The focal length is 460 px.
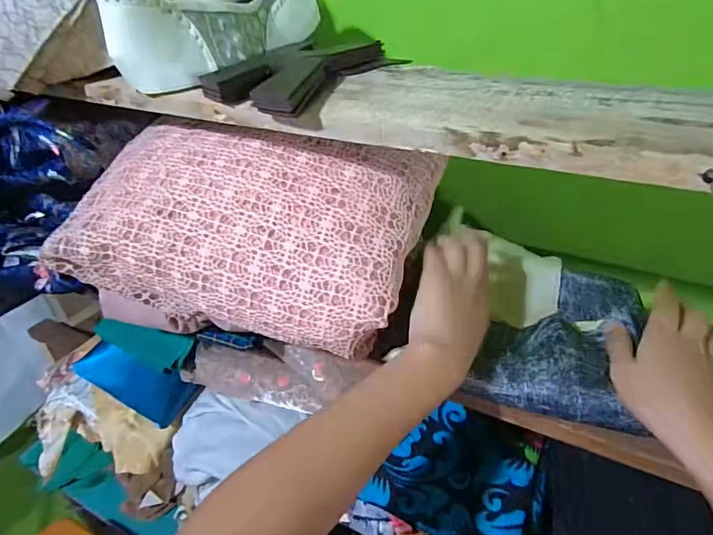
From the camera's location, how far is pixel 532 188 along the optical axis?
0.784 metres

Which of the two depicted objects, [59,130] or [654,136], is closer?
[654,136]

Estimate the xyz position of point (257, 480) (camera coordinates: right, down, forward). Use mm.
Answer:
(-57, 123, 262)

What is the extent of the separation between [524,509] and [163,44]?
19.70 inches

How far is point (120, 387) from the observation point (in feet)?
1.875

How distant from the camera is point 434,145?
297mm

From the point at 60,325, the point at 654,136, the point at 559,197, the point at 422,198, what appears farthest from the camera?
the point at 60,325

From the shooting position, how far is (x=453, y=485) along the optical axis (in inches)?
16.75

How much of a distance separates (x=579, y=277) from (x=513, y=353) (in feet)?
0.460

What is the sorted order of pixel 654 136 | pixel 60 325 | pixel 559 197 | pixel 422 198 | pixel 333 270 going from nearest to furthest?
pixel 654 136
pixel 333 270
pixel 422 198
pixel 559 197
pixel 60 325

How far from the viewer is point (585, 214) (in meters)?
0.753

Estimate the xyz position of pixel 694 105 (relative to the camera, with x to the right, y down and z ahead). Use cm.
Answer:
(23.0, -11.0, 30.9)

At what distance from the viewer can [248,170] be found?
380 mm

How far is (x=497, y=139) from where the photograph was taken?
0.913 ft

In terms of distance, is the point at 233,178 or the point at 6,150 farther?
the point at 6,150

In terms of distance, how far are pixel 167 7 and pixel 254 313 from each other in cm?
25.1

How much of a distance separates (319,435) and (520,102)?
0.885 ft

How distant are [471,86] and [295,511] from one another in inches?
13.08

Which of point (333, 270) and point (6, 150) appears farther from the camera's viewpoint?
point (6, 150)

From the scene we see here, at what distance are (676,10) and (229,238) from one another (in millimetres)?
700

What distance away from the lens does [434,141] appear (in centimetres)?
29.6

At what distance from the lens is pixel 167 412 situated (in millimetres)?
579

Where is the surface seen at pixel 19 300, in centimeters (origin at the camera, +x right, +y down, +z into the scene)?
(-65.5, 6.4, 88.5)
